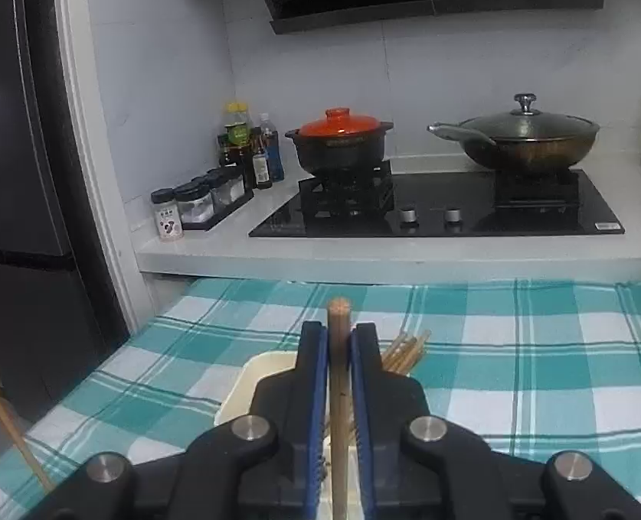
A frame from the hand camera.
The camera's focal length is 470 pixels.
The distance from the camera to the point at (x=73, y=141) comes out to 0.837 metres.
Seen from the camera, the point at (x=191, y=129) lies at a depth of 1.159 metres.
Relative to the camera, the point at (x=336, y=13) sits at a depth of 1.086 metres.
Measured in 3D, the distance from the point at (x=191, y=129) to the point at (x=92, y=365) is 0.683 metres.
The distance from the point at (x=73, y=141) to the point at (x=404, y=157) is 0.869 metres.
Relative to the camera, the point at (x=92, y=365) sits at a depth of 1.134 metres.
The actual distance between the point at (x=126, y=376) and the point at (x=336, y=13) is close to 0.973 metres.
The point at (x=404, y=157) has a depth from the camera of 1.289 metres.
